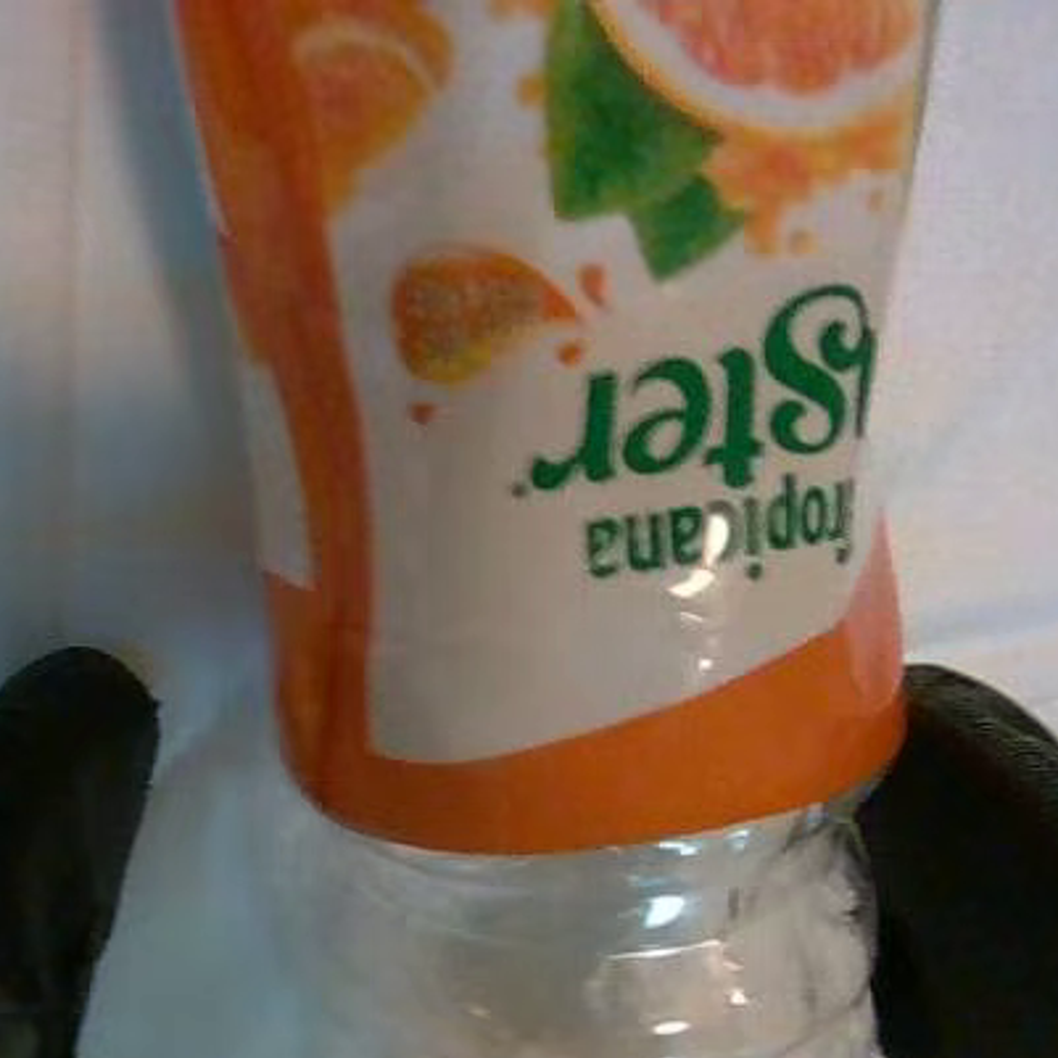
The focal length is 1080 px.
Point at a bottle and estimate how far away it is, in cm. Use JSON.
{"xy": [555, 249], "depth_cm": 6.2}
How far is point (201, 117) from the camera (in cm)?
6.9
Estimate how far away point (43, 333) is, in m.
0.092
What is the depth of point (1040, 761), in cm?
7.4
